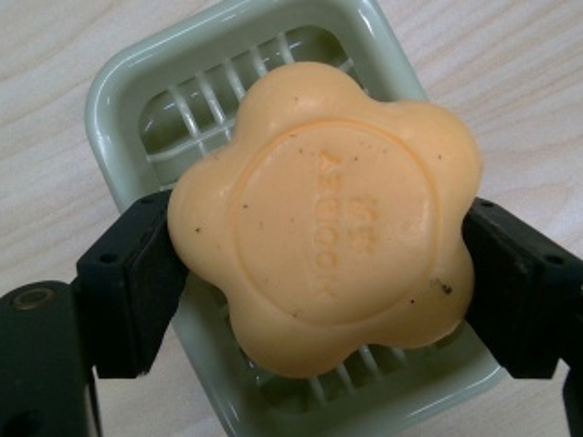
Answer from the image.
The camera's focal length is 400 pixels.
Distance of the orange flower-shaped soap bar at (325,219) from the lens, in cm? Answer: 7.4
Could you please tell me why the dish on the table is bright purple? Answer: It's actually pale green.
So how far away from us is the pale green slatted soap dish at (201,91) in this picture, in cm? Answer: 11.9
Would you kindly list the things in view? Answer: A soap bar, a slatted dish, black gripper fingers and a wood-grain surface.
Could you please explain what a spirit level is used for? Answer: A spirit level is used to check whether a surface is perfectly horizontal or vertical.
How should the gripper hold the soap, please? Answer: Gently but securely, as soap can be slippery.
